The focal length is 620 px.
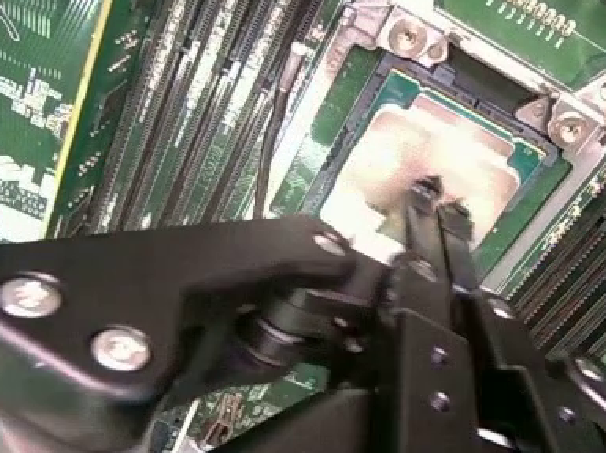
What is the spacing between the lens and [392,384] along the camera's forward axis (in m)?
0.082

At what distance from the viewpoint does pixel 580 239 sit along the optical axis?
169mm

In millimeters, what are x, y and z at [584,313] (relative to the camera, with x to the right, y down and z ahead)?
(86, 27, 181)

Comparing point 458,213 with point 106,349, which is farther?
point 458,213

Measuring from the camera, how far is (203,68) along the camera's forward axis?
157 mm

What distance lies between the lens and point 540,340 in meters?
0.188

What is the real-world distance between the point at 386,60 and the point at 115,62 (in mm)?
60

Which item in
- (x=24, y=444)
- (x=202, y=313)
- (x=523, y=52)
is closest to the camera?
(x=24, y=444)

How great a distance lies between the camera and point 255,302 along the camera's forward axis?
0.344 feet

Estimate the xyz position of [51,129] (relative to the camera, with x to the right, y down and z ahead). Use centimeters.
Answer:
(-6.6, -2.5, 17.4)

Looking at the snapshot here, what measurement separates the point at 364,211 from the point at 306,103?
32mm

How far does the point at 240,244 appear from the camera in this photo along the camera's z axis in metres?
0.103

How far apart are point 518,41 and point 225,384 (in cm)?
10.3

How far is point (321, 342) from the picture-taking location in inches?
4.38

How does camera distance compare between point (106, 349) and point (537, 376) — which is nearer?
point (106, 349)

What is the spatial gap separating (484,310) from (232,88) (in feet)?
0.273

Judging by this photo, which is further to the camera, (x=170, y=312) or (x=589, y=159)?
(x=589, y=159)

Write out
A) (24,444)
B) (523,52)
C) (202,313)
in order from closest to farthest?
(24,444), (202,313), (523,52)

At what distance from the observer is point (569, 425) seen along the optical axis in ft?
0.288

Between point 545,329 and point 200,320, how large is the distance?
130mm

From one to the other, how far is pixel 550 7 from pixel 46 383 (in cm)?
13.0

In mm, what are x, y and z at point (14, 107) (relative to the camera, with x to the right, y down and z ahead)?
(-74, -30, 172)

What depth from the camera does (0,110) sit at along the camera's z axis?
0.173 meters
